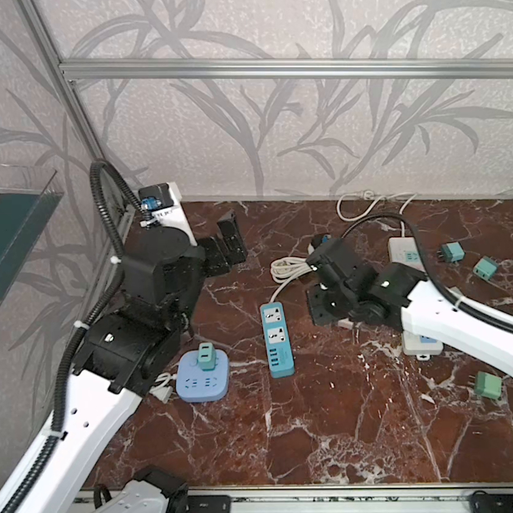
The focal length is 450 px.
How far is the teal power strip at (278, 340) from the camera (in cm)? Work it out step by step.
Physical span ≈ 16.6 cm
Opposite edges: (272, 303), (284, 377)
Span in the image = √((284 - 272)² + (377 - 303)²) = 75 px
Depth = focal length · physical span / span in the image = 450 · 16.6 / 75 = 99.6 cm
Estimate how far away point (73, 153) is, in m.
1.071
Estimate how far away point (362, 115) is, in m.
1.095
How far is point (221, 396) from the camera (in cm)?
87.8
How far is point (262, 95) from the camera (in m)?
1.050
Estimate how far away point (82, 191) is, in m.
1.119
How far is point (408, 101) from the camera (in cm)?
106.7
